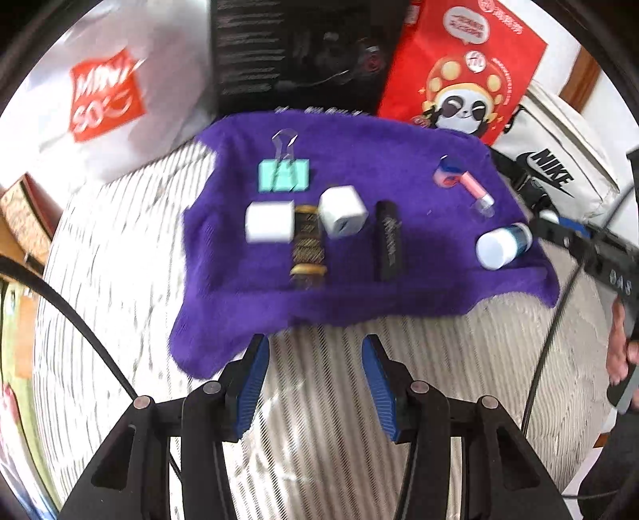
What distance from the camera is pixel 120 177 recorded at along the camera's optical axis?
0.668 feet

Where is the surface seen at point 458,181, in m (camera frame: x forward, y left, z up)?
(0.253, -0.180, 0.121)

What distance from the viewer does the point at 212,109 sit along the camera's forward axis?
0.757ft

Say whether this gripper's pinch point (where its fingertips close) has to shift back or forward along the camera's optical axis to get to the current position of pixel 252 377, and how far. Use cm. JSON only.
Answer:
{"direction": "back", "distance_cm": 4.4}

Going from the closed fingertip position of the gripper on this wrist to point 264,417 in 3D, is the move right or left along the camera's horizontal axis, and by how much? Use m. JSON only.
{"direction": "left", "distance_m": 0.032}

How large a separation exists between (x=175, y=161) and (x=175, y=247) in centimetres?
12.4

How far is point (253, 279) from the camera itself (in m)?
0.158

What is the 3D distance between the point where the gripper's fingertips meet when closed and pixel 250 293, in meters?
0.044

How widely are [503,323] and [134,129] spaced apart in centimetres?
40.3

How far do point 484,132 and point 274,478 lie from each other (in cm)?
50.0

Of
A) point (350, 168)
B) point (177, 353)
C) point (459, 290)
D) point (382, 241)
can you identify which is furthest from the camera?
point (350, 168)

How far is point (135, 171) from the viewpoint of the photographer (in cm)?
21.5

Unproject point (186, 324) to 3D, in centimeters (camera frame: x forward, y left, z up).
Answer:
(12.9, 7.6, -2.7)

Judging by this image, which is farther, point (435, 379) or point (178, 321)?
point (435, 379)

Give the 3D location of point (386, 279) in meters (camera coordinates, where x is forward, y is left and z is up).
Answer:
(0.174, -0.052, -0.001)

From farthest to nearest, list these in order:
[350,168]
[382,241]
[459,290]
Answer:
[350,168] → [382,241] → [459,290]

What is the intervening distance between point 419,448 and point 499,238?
0.208 m

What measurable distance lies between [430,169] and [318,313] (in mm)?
231

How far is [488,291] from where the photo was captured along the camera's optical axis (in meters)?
0.161

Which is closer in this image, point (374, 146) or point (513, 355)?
point (513, 355)

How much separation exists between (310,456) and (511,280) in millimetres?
211

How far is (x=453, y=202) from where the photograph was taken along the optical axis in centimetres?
23.5

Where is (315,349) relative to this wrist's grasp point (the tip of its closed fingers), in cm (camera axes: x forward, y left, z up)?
(2.9, 0.0, -1.3)

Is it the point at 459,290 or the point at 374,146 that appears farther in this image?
the point at 374,146

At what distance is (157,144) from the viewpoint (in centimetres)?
19.9

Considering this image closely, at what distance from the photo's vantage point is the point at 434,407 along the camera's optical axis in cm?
6.3

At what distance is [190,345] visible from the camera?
0.127 metres
